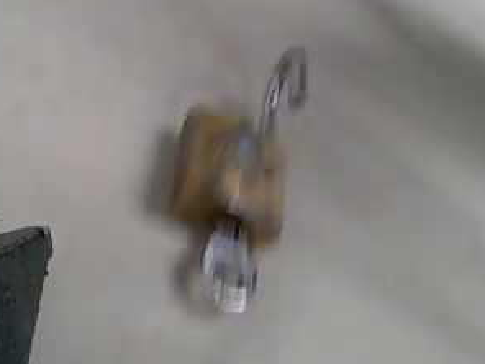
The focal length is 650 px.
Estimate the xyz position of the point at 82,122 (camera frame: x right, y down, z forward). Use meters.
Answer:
(-0.030, -0.011, 0.121)

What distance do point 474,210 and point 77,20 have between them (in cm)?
11.7

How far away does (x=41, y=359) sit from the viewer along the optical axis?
0.090 meters

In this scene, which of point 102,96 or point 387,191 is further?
point 387,191

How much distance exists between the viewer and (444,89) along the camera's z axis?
0.218m

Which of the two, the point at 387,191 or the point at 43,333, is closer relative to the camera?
the point at 43,333

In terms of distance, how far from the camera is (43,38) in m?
0.127

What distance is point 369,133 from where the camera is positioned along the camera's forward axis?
0.566ft

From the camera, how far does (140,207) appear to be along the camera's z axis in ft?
0.386

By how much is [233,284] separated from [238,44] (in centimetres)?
7.0

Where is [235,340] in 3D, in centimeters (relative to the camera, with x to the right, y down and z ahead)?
(-0.1, 2.8, 11.3)

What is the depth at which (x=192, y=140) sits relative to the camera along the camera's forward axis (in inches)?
4.96

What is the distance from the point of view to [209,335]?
0.110m

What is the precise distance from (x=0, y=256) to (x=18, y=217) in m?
0.021

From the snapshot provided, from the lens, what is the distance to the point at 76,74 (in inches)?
4.99

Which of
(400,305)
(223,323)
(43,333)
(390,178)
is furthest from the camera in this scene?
(390,178)

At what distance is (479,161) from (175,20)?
0.348ft
